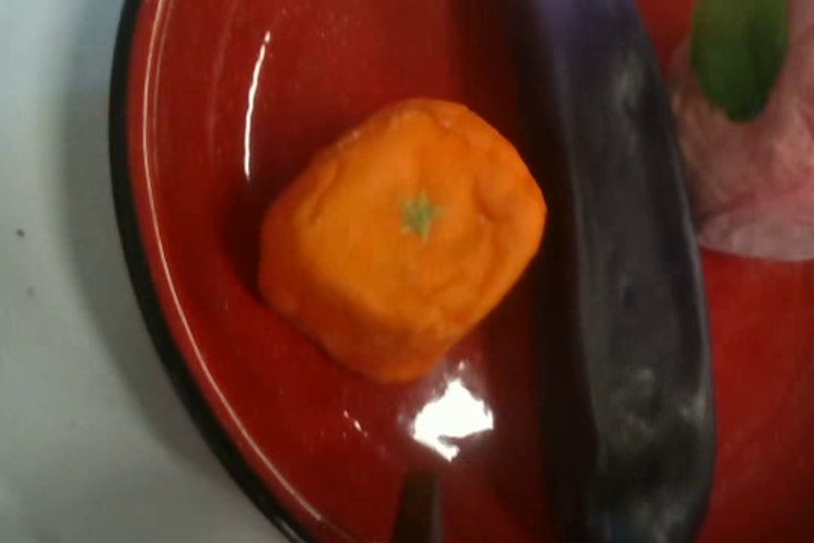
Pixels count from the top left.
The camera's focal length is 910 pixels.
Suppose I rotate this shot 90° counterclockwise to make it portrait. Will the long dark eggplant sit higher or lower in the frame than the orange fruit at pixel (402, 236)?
Higher.
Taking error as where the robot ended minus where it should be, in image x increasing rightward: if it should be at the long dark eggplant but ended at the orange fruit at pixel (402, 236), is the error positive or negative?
Negative.
